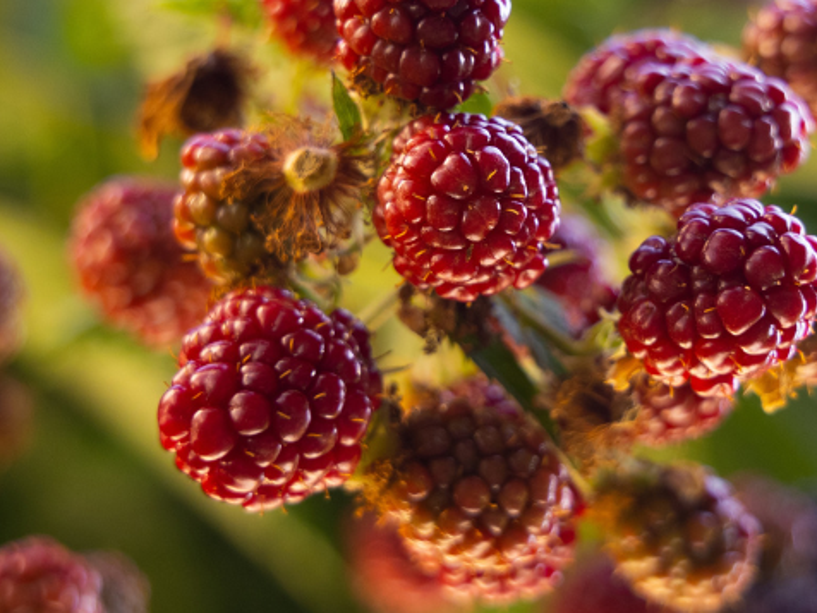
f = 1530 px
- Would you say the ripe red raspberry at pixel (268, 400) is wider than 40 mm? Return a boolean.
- False
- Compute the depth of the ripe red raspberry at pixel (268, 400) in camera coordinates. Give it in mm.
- 113 mm
